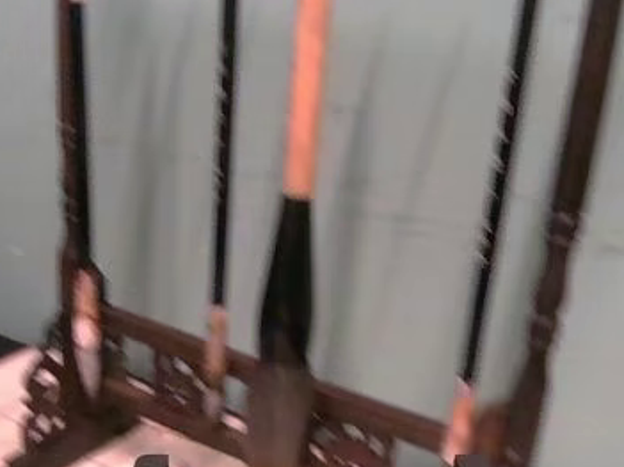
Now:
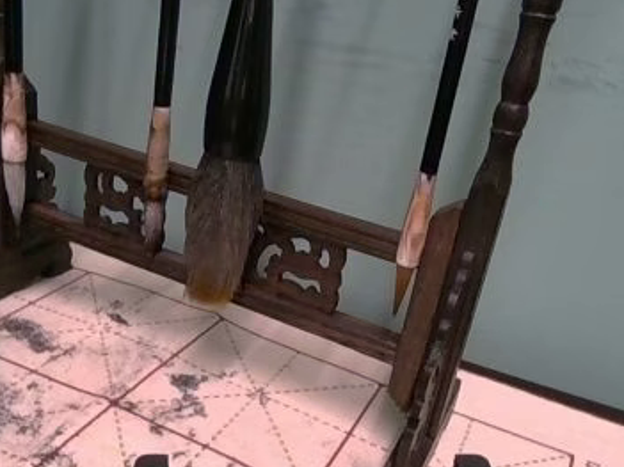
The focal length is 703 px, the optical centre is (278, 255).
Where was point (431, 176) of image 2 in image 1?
[471, 383]
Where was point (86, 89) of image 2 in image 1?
[153, 253]
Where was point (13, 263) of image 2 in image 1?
[89, 430]
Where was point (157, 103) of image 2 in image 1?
[213, 302]
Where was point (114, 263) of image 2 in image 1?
hidden
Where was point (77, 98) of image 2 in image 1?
[145, 261]
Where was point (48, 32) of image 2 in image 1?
[118, 204]
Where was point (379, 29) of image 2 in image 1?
[422, 201]
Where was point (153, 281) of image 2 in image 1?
hidden
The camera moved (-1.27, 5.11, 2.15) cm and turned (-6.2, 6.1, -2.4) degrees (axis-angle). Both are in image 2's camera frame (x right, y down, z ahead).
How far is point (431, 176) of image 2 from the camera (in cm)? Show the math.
Match in image 1: (471, 383)
Lens distortion: small
Corrected for the turn = (471, 383) rotated by (6.2, -6.1, 2.4) degrees = (387, 310)
Disparity in y = 310 − 176 = 134 px
Pixels from centre = 310 − 255 = 55 px
Depth = (focal length × move down − pixels from centre × move ahead) ÷ disparity = (703 × 5.11 − 55 × 2.15) ÷ 134 = (3592.33 − 118.25) ÷ 134 = 3474.08 ÷ 134 = 25.9 cm
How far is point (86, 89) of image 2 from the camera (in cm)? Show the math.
Match in image 1: (153, 253)
Lens distortion: small
Corrected for the turn = (153, 253) rotated by (6.2, -6.1, 2.4) degrees = (75, 169)
Disparity in y = 169 − 89 = 80 px
Pixels from centre = 169 − 255 = -86 px
Depth = (focal length × move down − pixels from centre × move ahead) ÷ disparity = (703 × 5.11 − (-86) × 2.15) ÷ 80 = (3592.33 − (-184.9)) ÷ 80 = 3777.23 ÷ 80 = 47.2 cm
